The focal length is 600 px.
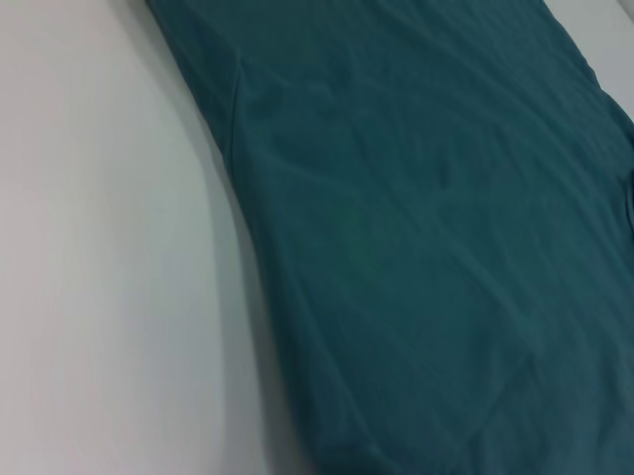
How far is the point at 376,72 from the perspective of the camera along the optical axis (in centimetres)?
38.5

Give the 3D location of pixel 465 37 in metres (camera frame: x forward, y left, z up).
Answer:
(0.503, -0.128, 0.170)

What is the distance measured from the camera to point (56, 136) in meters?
0.228

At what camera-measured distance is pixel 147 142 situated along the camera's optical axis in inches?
9.88

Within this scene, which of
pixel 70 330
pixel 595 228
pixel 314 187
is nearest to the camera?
pixel 70 330

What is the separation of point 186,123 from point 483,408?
182 millimetres

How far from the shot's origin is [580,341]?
338 millimetres

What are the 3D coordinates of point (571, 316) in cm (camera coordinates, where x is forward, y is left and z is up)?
(34.8, -14.9, -4.3)

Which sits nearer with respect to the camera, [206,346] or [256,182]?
[206,346]

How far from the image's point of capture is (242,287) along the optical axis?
0.236m

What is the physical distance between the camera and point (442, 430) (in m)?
0.246

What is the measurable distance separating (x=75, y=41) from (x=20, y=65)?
0.032 meters

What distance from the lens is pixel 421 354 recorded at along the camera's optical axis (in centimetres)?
26.3

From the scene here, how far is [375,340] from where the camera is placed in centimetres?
25.3

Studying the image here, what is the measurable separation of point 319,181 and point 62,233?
12.5 cm

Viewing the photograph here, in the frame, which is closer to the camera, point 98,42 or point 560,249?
point 98,42

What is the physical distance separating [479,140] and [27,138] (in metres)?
0.291

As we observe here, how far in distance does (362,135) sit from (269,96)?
5.8cm

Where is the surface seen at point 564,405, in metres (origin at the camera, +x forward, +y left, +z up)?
(0.300, -0.125, -0.081)

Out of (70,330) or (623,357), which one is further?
(623,357)

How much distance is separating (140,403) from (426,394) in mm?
119

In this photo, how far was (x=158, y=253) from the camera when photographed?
0.223 metres

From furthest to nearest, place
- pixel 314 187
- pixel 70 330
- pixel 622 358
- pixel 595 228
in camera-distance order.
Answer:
pixel 595 228 → pixel 622 358 → pixel 314 187 → pixel 70 330
